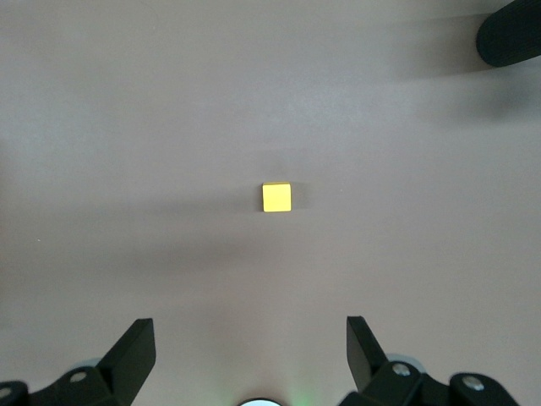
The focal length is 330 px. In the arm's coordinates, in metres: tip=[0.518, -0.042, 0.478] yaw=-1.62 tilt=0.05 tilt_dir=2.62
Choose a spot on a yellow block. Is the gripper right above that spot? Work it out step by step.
Yellow block: at (276, 192)
Where the gripper would land: (269, 198)
Error right in the picture: about 0.014 m
Error up in the picture: about 0.012 m
Picture right, in the arm's axes = (cos(yaw), sin(yaw)) = (cos(-1.62), sin(-1.62)) = (-0.049, -0.999)
Picture up, in the arm's axes = (-sin(yaw), cos(yaw)) = (0.999, -0.049)
Move = error right * picture right + error up * picture up = 0.014 * (-0.049, -0.999) + 0.012 * (0.999, -0.049) = (0.011, -0.015) m
New position = tip + move = (0.518, -0.042) + (0.011, -0.015) = (0.529, -0.057) m
Length of the move = sqrt(0.011^2 + (-0.015)^2) = 0.019 m
Lined up (within 0.02 m)? 0.019 < 0.02, so yes
